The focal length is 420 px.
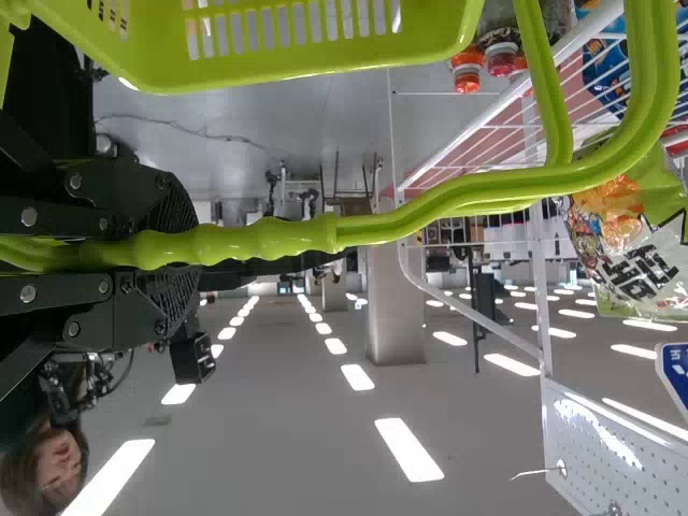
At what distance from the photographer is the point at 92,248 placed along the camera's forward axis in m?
0.139

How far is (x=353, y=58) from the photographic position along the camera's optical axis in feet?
0.976

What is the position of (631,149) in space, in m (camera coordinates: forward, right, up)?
(0.135, 0.093, 0.034)

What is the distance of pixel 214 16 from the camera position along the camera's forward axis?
0.971 ft

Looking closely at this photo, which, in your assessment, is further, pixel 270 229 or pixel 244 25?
pixel 244 25

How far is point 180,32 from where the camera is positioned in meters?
0.299

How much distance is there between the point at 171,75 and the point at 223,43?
0.044 m

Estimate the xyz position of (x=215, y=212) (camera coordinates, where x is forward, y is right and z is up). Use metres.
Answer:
(5.565, -1.683, 0.548)

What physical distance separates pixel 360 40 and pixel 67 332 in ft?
0.853

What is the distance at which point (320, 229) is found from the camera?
5.81 inches

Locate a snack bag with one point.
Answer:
(630, 241)

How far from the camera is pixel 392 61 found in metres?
0.293

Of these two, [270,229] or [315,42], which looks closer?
[270,229]

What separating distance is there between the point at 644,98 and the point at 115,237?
178 millimetres

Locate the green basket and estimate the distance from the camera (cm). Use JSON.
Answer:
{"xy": [289, 66], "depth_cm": 30.2}

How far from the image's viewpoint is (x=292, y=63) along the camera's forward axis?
30.1 cm

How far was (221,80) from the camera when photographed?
305 mm
